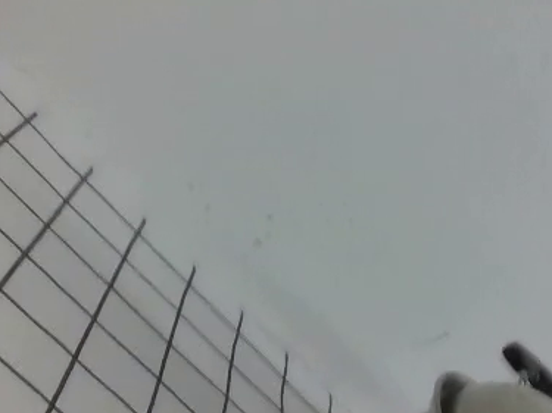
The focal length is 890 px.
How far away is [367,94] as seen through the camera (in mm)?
552

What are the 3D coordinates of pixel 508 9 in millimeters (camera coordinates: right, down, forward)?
(139, -117, 536)

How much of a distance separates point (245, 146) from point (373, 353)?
0.18 m

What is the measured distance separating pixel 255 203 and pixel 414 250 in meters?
0.11

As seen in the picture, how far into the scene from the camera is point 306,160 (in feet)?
1.86

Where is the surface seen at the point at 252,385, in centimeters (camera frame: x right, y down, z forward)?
(-1.4, 11.0, 53.6)

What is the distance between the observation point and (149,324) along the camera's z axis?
0.48 metres

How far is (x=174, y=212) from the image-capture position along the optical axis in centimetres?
56.7

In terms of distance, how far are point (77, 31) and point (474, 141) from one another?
25.1cm

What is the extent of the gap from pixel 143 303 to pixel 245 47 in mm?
166

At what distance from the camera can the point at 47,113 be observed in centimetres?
53.5

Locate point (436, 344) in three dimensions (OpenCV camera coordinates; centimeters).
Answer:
(11.4, 9.8, 62.5)

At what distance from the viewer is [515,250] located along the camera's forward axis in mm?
596

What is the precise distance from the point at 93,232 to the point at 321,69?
0.17 metres

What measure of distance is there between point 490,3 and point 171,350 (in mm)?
277

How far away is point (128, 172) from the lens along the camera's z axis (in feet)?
1.82

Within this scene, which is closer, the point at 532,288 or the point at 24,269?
the point at 24,269

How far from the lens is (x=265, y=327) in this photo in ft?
1.98

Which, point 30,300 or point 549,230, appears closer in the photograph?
point 30,300

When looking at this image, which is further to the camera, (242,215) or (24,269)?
(242,215)

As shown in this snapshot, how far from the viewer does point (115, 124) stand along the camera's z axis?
54.8cm
